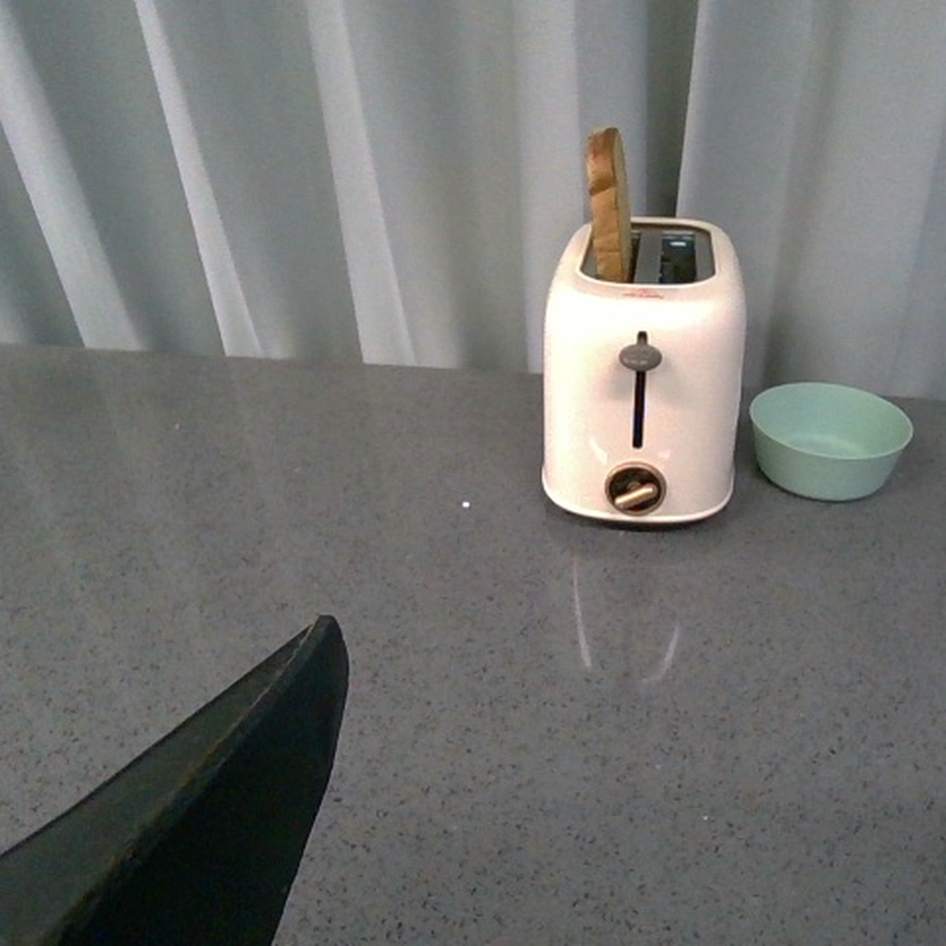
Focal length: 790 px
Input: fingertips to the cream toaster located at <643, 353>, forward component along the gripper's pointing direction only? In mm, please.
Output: Approximately 344 mm.
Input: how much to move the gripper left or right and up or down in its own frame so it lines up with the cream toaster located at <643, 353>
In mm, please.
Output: 26 mm to the right / 89 mm down.
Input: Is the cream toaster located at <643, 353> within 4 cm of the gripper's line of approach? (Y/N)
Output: N.
